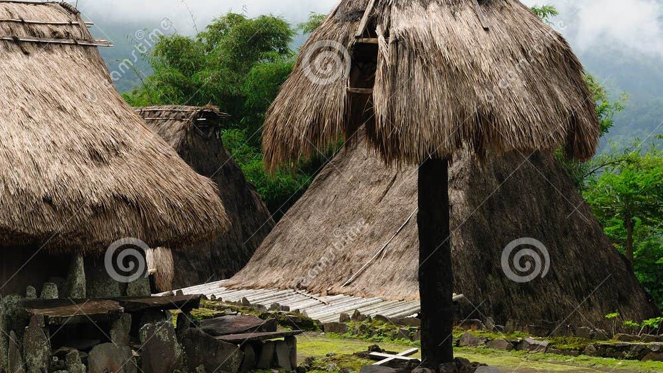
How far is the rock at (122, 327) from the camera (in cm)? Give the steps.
Edge pixels: (122, 312), (121, 346)
True size ~ 35.3 cm
Apparent size = sqrt((122 - 121)**2 + (346 - 312)**2) = 34 px
Focal length ~ 1040 px
Distance = focal length * true size / apparent size = 1040 * 35.3 / 34 = 1079.8 cm
